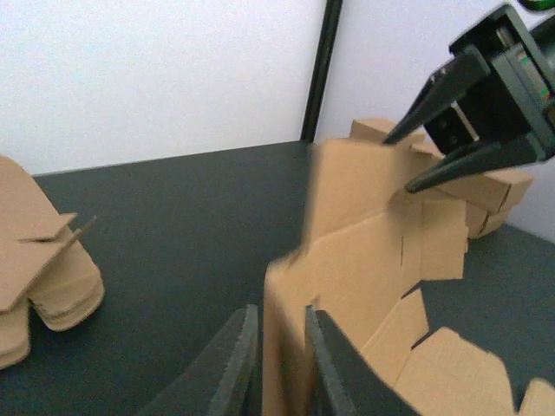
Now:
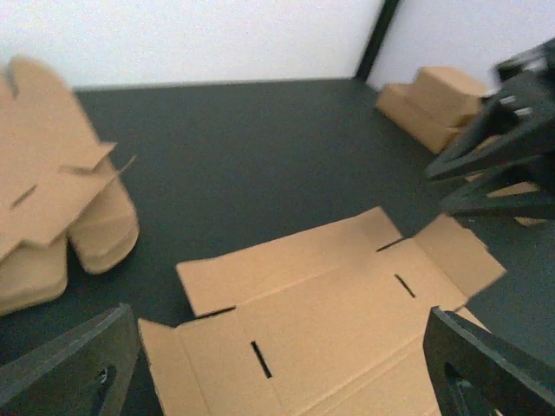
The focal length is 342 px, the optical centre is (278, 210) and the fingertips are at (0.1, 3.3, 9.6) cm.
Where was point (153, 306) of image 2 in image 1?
[125, 354]
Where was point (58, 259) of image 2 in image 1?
[19, 324]
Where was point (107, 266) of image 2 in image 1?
[73, 322]
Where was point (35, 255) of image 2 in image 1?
out of view
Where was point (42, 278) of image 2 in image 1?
[4, 343]
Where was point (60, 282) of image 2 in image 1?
[21, 345]
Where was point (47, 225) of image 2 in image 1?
[6, 291]
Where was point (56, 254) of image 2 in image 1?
[18, 319]
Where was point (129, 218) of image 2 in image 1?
[93, 277]
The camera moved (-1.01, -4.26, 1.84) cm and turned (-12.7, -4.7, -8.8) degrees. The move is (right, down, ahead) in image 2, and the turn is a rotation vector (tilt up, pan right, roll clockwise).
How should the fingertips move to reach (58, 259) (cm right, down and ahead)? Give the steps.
In image 1: (19, 324)
Lens distortion: small
With the camera's turn undone = (19, 324) rotated by (12.7, 4.7, 8.8) degrees = (61, 206)
Disparity in y = 206 − 259 = -53 px
Pixels from centre = 206 − 210 = -4 px
Depth = (focal length × move down − pixels from centre × move ahead) / disparity = (342 × (-4.26) − (-4) × 1.84) / (-53) = (-1456.92 − (-7.36)) / (-53) = -1449.56 / (-53) = 27.4 cm
Right of the camera ≈ -17.9 cm
Down from the camera ≈ 4.0 cm
Offset = (right, down, depth) − fingertips = (-17.9, 4.0, 27.4) − (0.1, 3.3, 9.6) = (-18.0, 0.7, 17.8) cm
Between the fingers? no
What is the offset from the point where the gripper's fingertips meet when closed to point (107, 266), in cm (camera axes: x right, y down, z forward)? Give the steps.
In image 1: (73, 322)
Lens distortion: small
With the camera's turn undone = (73, 322) rotated by (12.7, 4.7, 8.8) degrees = (108, 212)
Disparity in y = 212 − 266 = -54 px
Pixels from centre = 212 − 210 = 2 px
Depth = (focal length × move down − pixels from centre × move ahead) / disparity = (342 × (-4.26) − 2 × 1.84) / (-54) = (-1456.92 − 3.68) / (-54) = -1460.6 / (-54) = 27.0 cm
Right of the camera = (x − centre x) × depth / focal length = (107 − 278) × 27.0 / 342 = -13.5 cm
Down from the camera = (y − centre y) × depth / focal length = (266 − 210) × 27.0 / 342 = 4.4 cm
Offset = (right, down, depth) − fingertips = (-13.5, 4.4, 27.0) − (0.1, 3.3, 9.6) = (-13.6, 1.1, 17.4) cm
Between the fingers? no
